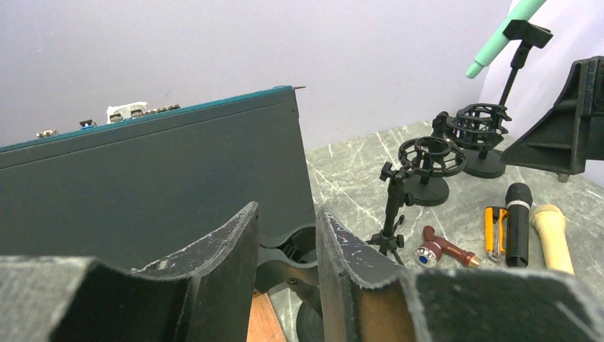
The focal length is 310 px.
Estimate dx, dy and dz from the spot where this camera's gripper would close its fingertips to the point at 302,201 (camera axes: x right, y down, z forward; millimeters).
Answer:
(8, 27, 322)

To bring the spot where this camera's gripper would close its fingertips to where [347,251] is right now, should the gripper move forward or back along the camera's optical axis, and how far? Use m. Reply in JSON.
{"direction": "back", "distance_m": 0.062}

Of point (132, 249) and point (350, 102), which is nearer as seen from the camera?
point (132, 249)

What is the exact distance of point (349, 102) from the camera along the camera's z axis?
798mm

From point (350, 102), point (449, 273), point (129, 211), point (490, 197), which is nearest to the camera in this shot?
point (449, 273)

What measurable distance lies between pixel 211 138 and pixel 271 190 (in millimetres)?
113

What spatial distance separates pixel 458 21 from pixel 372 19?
0.831ft

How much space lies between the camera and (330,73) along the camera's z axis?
2.410 feet

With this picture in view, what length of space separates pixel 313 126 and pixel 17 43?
590 mm

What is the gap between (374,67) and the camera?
2.516 feet

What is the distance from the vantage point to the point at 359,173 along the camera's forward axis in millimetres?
737

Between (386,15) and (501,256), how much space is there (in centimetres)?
55.7

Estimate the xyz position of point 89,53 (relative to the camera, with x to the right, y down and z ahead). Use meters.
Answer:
(-0.380, -0.215, 0.545)

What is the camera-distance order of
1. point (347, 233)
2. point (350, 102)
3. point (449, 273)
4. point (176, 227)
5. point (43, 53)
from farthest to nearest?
1. point (350, 102)
2. point (43, 53)
3. point (176, 227)
4. point (347, 233)
5. point (449, 273)

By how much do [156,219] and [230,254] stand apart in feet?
1.12

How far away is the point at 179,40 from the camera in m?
0.58

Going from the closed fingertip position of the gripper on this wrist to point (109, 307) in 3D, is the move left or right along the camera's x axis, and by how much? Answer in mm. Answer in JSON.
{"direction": "left", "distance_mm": 17}

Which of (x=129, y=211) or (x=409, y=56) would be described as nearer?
(x=129, y=211)

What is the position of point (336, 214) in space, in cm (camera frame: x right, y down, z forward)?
(7.3, 8.5, 63.5)

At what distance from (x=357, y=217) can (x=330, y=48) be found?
0.38m

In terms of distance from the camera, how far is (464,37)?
80.6 cm

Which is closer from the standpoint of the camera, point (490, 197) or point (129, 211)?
point (129, 211)

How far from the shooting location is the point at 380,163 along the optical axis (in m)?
0.76

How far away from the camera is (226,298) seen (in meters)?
0.08

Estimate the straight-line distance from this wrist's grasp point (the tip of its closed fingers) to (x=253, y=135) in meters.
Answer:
0.28

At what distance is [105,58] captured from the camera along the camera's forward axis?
0.56 meters

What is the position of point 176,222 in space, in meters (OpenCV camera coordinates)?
(-0.161, 0.064, 0.396)
